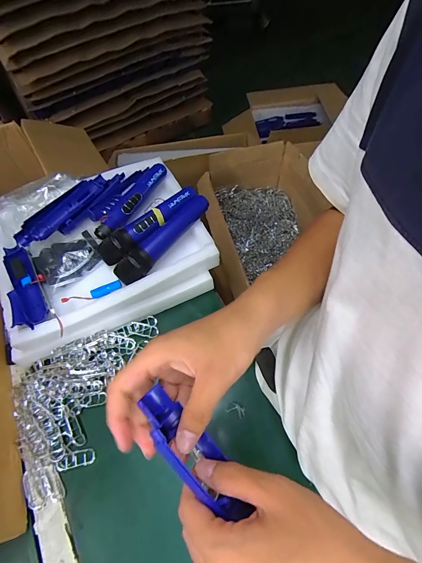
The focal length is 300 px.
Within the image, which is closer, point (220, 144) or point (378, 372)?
point (378, 372)

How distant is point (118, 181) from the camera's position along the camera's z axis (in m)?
0.60

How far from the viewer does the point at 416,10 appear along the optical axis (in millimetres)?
197

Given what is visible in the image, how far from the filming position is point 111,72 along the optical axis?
165.4 cm

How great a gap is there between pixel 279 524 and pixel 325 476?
16.1 cm

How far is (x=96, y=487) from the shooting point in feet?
1.41

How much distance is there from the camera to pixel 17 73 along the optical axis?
1663 millimetres

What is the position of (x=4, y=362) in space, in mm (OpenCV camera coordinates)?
(-357, 141, 518)

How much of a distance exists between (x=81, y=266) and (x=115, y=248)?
0.07 metres

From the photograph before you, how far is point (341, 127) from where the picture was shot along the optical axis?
31.5cm

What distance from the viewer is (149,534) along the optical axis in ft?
1.34

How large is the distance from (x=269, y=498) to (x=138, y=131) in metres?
2.19

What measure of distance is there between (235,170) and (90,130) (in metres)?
1.31

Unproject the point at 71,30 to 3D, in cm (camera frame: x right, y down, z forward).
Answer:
(-71.8, -129.5, 154.8)

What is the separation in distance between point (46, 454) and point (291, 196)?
36.82 inches

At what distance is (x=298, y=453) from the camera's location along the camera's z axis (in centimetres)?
33.2

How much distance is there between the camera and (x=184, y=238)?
53.1cm

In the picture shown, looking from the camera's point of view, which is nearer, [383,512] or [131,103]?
[383,512]

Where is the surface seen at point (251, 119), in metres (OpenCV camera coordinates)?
(0.214, -0.854, 1.585)

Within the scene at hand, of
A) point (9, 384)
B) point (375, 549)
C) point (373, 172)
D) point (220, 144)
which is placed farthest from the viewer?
point (220, 144)

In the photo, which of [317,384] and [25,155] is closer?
[317,384]

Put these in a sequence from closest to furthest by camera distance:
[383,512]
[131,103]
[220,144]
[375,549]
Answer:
1. [375,549]
2. [383,512]
3. [220,144]
4. [131,103]

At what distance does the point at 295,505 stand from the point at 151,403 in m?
0.12
